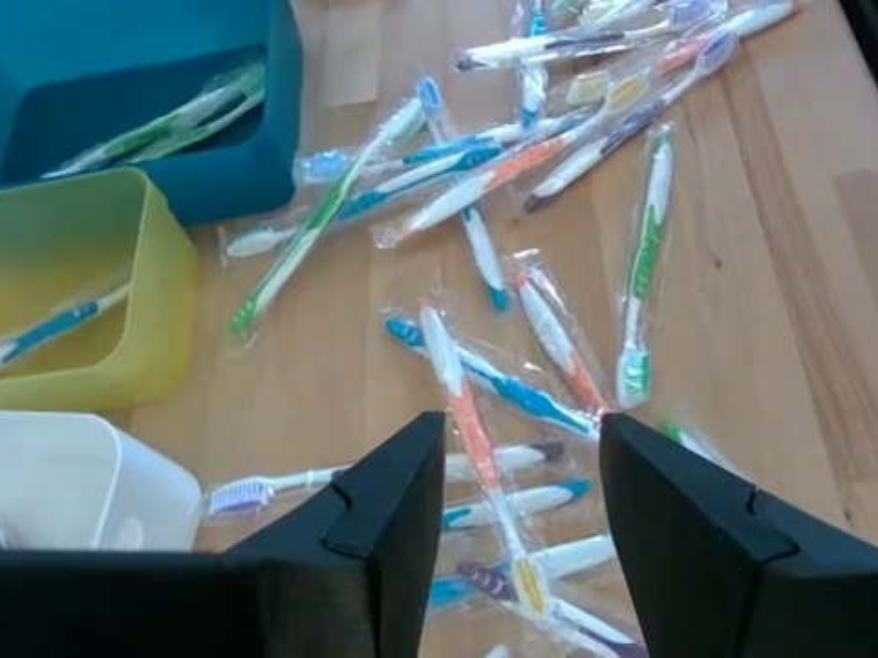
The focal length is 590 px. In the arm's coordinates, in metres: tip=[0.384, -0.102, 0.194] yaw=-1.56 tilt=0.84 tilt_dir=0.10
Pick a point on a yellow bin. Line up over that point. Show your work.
Yellow bin: pixel (44, 238)
Going straight down, the gripper lands at: (533, 562)
Offset right in the picture ≈ -0.300 m
Offset up in the picture ≈ 0.196 m
Picture right, in the arm's axes = (cos(yaw), sin(yaw)) = (cos(-1.56), sin(-1.56)) = (0.011, -1.000)
Picture up, in the arm's axes = (-sin(yaw), cos(yaw)) = (1.000, 0.011)
Move = offset right * picture right + offset up * picture up = -0.300 * (0.011, -1.000) + 0.196 * (1.000, 0.011) = (0.193, 0.302) m
New position = tip + move = (0.384, -0.102) + (0.193, 0.302) = (0.577, 0.200) m
Distance to move = sqrt(0.193^2 + 0.302^2) = 0.358 m
Lined up to begin with (within 0.02 m)? 0.358 >= 0.02, so no
